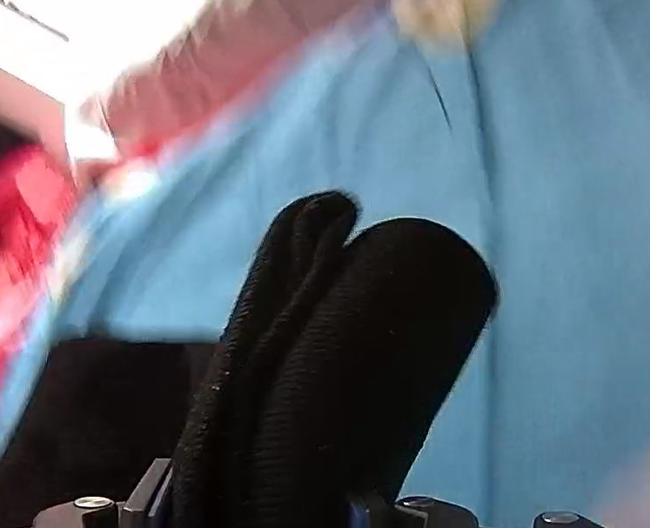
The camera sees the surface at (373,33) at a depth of 50.5 cm.
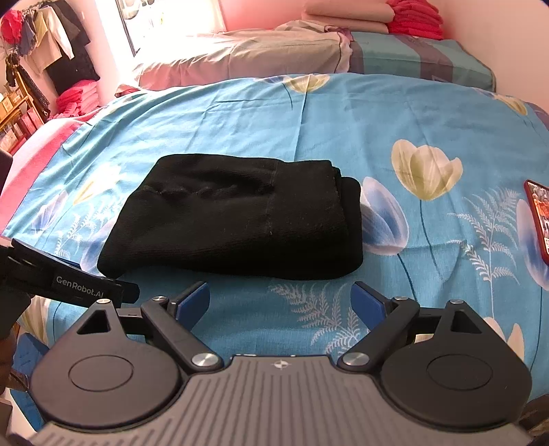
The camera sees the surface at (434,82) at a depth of 50.0 cm.
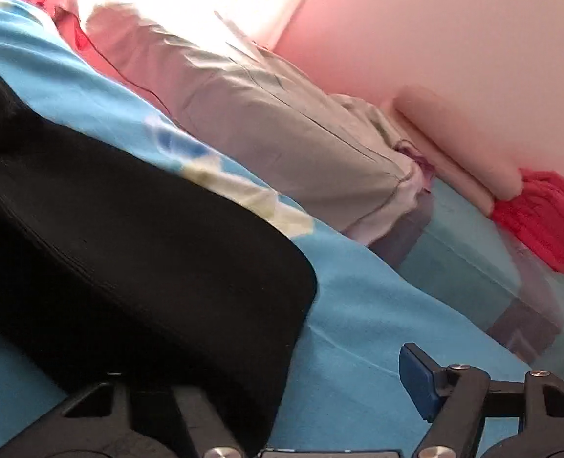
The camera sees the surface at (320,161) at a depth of 74.0 cm.
